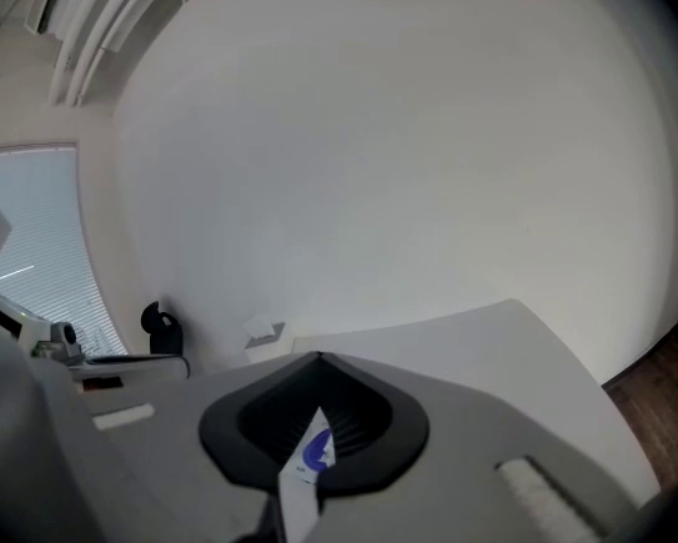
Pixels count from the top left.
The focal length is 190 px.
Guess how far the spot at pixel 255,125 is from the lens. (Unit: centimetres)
I'd say 40.4 cm.

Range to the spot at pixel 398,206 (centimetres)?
Around 39.6 cm.

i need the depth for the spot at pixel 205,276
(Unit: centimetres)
Looks like 62.7 cm.

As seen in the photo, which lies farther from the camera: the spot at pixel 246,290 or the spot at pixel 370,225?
The spot at pixel 246,290 is further away.

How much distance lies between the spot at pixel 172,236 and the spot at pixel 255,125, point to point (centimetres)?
Close to 58.2 cm.

